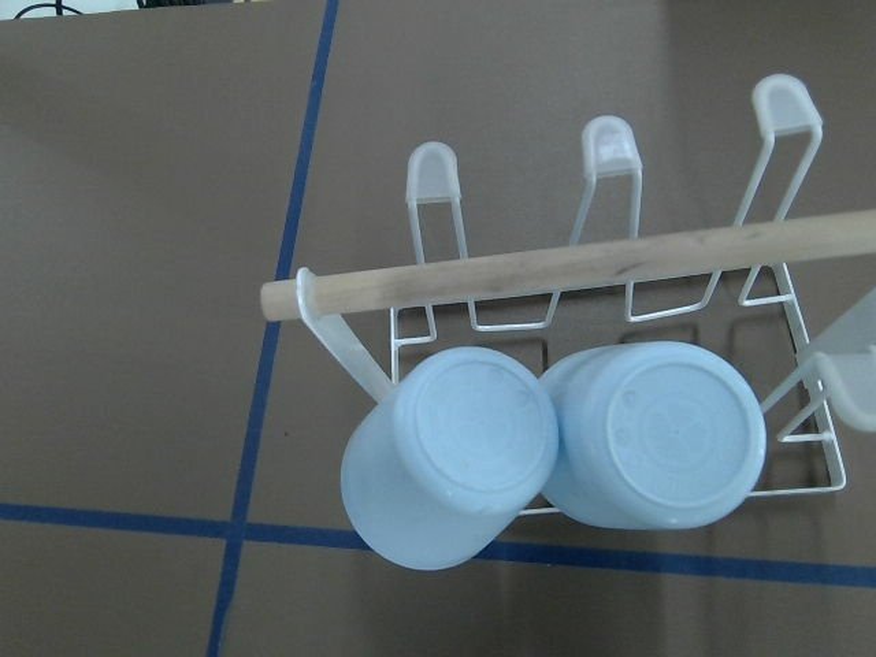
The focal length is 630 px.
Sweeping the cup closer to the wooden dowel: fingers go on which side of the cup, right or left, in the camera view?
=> Left.
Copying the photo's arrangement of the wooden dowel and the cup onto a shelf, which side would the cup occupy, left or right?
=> Left.
